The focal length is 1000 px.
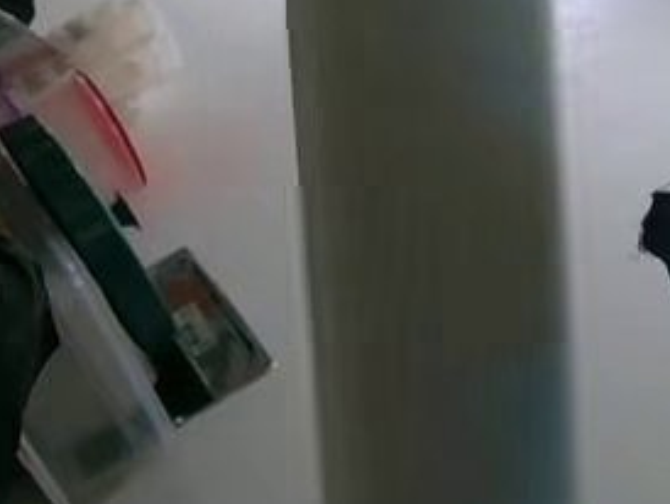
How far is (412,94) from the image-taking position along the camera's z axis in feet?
0.314

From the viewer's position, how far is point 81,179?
3.453 ft

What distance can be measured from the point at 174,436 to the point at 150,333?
122mm

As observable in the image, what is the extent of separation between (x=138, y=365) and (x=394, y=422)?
0.976 meters

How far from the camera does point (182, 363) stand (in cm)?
118.0

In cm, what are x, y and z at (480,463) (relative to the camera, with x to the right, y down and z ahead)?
(1.4, 2.1, 10.3)

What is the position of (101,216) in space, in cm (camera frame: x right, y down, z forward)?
(-24.5, -3.7, 102.4)

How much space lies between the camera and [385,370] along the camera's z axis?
0.101 meters

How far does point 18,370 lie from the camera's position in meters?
0.095

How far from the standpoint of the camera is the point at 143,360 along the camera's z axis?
1.116 metres

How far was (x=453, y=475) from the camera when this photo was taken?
103 millimetres

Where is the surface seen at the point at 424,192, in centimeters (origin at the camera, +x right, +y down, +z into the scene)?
(0.8, -0.6, 9.8)

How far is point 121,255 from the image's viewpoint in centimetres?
102.7

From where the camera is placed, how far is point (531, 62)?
0.098 metres

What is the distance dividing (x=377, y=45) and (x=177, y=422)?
1.068m

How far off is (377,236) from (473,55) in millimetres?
20
